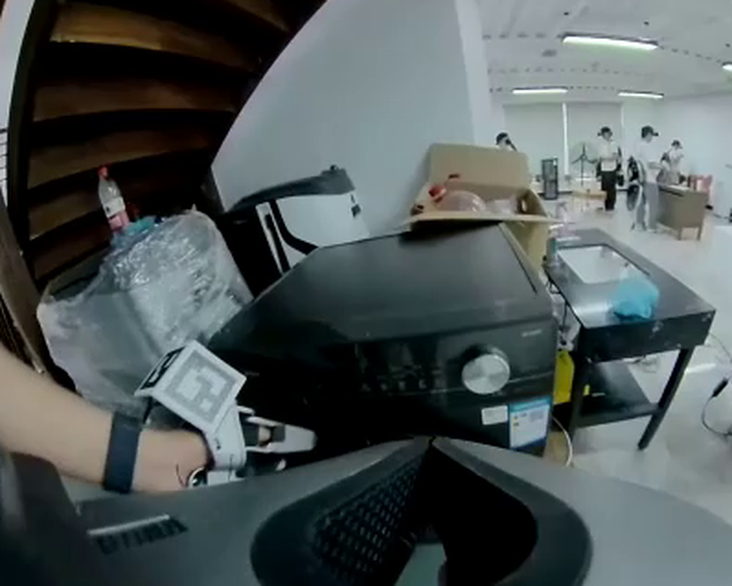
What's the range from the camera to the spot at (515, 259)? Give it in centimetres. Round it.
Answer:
45 centimeters.
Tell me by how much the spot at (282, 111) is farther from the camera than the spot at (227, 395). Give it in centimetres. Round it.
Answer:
124 centimeters.
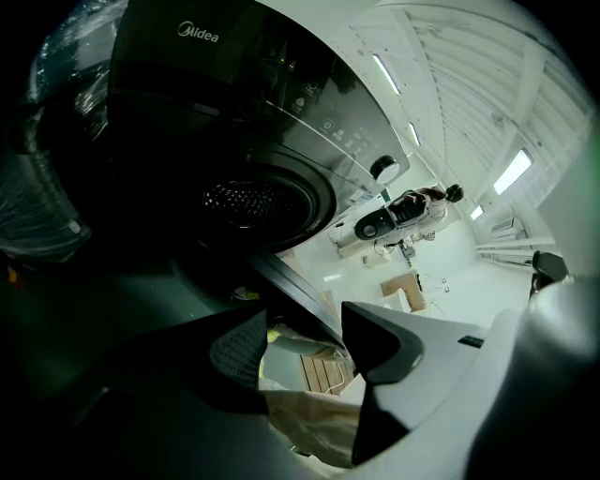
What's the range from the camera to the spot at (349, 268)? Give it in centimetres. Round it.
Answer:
201 centimeters.
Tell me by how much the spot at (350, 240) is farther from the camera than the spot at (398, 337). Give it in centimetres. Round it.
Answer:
191 centimeters.
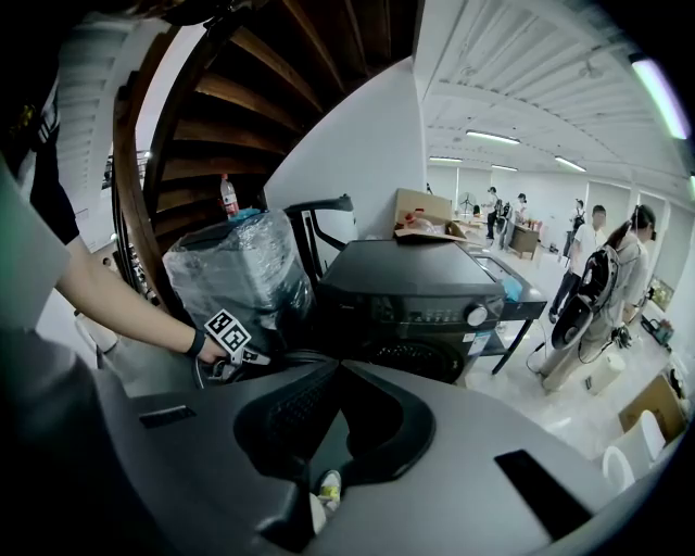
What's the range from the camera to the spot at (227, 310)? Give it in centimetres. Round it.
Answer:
64 centimeters.
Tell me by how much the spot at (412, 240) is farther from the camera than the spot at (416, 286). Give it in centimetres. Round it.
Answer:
39 centimeters.
